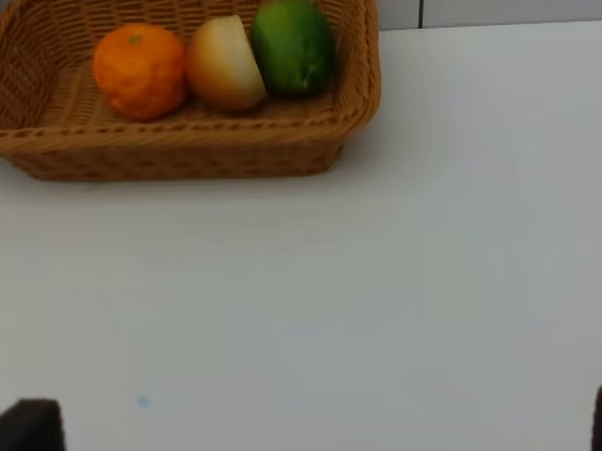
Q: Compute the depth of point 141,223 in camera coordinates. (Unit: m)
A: 0.495 m
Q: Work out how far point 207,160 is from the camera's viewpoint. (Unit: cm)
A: 49.4 cm
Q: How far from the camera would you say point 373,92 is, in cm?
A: 47.1 cm
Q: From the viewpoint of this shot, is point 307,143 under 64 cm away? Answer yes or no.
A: Yes
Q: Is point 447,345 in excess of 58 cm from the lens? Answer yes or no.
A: No
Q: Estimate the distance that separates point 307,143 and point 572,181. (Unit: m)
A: 0.175 m
